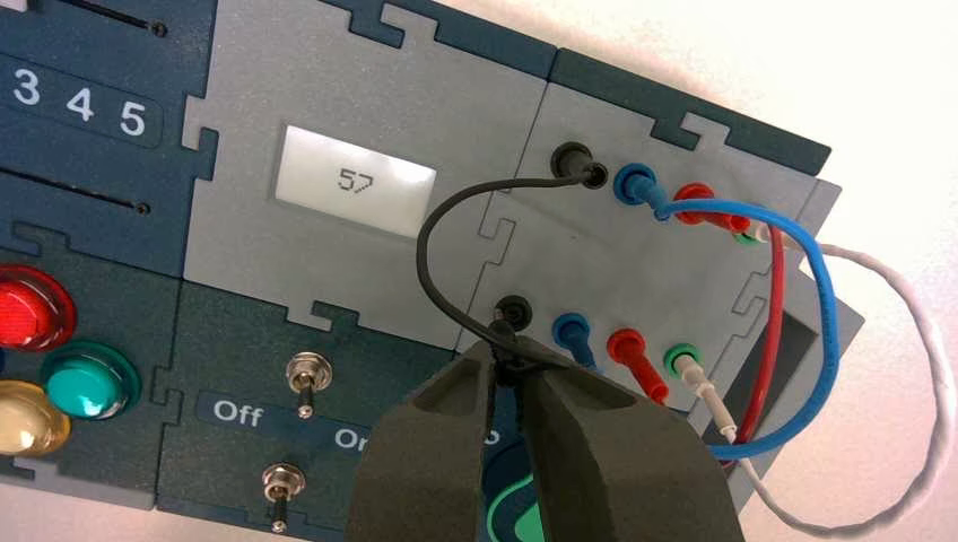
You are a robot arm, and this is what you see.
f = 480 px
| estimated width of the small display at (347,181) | 0.9 inches. |
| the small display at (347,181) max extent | 1.9 inches. |
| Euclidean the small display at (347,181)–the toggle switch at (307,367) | 2.8 inches. |
